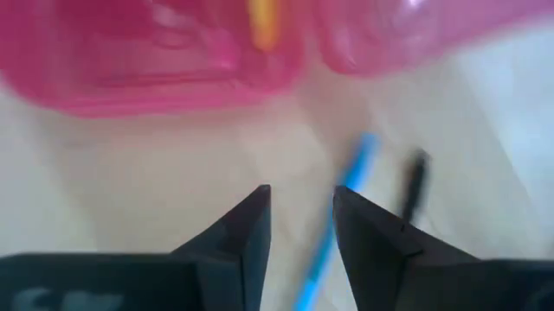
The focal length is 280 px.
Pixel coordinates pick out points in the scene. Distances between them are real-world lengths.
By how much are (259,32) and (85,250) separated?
17.0cm

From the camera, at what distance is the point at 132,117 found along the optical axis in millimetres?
164

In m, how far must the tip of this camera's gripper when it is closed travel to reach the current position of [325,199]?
0.086

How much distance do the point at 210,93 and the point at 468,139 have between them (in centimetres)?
21.1

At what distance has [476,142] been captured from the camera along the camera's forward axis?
0.232m

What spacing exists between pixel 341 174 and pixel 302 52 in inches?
3.58

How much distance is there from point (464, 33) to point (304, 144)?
18.5 centimetres

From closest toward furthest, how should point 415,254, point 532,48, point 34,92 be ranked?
point 415,254
point 34,92
point 532,48

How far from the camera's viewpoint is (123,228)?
15.6cm

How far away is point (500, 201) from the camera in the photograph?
232 millimetres

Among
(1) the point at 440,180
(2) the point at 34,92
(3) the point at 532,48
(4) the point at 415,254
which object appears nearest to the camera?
(4) the point at 415,254

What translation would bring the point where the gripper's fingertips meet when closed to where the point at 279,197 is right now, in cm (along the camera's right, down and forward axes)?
(-0.8, 0.8, 7.3)

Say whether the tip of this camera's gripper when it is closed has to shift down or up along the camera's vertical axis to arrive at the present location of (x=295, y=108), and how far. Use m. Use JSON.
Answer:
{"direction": "up", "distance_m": 0.052}

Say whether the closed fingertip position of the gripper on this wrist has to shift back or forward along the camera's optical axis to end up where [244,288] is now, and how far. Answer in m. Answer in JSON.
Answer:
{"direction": "back", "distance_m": 0.044}

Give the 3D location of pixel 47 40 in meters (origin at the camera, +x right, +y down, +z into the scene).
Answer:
(-0.129, -0.066, 0.156)

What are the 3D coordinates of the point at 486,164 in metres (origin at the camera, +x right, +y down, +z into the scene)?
(0.179, 0.007, 0.232)

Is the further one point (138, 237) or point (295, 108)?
point (295, 108)

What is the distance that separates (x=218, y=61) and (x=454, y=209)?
210 mm

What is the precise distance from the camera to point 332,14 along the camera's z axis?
20.8cm

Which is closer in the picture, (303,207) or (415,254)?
(415,254)

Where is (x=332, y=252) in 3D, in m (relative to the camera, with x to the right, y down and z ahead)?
(0.039, 0.065, 0.188)

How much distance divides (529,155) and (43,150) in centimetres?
36.6

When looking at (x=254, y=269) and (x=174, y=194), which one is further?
(x=174, y=194)

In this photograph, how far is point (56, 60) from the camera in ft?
0.514

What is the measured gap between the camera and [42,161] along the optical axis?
0.492ft

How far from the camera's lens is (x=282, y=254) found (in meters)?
0.179

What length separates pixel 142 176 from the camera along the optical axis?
16.2 centimetres
